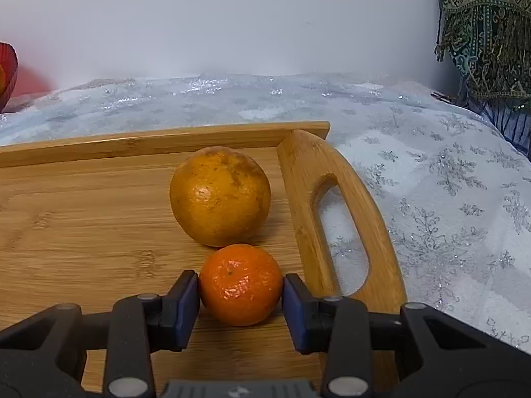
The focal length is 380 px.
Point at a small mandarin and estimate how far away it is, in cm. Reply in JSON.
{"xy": [240, 283], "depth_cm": 14.6}
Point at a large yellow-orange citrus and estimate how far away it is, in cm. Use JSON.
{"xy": [219, 195], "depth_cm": 17.7}
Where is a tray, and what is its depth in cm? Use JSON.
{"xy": [123, 142], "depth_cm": 28.5}
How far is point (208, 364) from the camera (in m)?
0.14
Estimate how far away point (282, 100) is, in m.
0.41
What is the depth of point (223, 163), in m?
0.18
